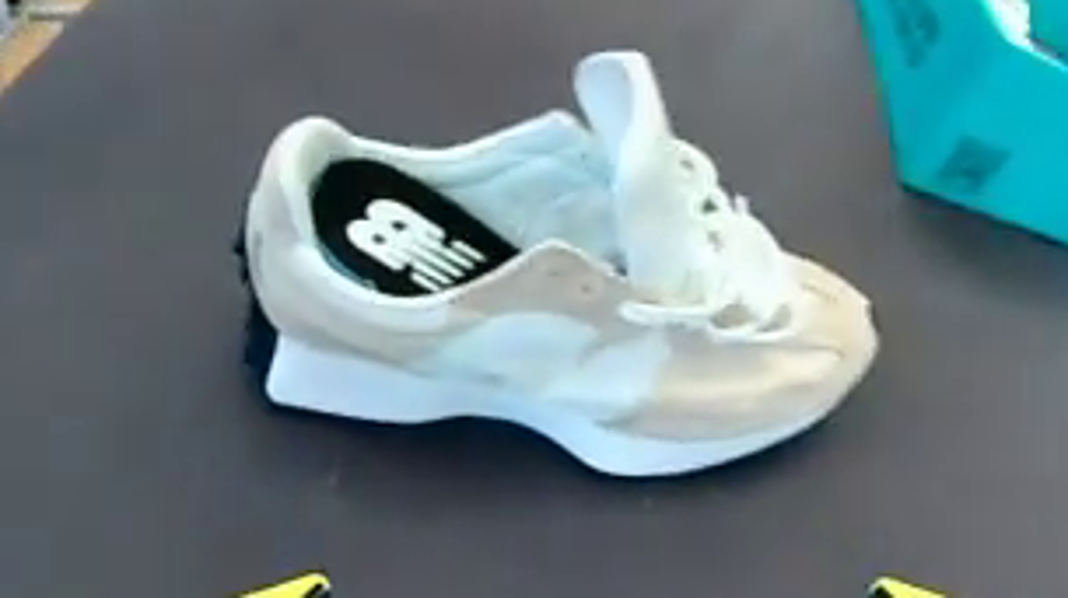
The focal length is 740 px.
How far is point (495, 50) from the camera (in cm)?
48.0
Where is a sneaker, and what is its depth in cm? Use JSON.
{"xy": [555, 288], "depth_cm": 25.1}
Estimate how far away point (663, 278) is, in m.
0.261
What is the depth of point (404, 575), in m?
0.284
